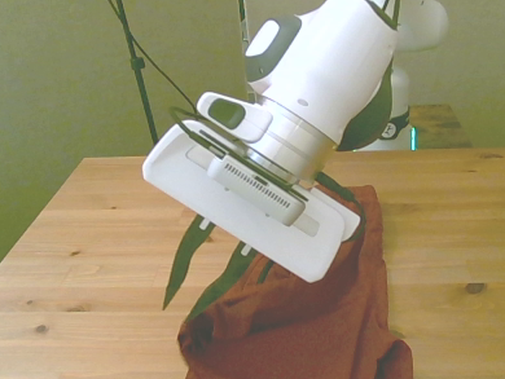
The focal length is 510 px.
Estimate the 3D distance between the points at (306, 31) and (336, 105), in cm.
7.5
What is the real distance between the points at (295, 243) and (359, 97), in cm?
15.3
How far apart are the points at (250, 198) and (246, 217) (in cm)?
1.9
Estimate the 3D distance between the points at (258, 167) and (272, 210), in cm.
4.5
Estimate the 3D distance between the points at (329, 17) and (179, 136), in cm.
17.6
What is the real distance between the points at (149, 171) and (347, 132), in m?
0.223
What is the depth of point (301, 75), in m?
0.461
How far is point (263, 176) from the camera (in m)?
0.473
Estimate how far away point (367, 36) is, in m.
0.460
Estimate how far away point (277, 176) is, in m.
0.480
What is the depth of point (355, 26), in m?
0.457
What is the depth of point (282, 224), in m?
0.491
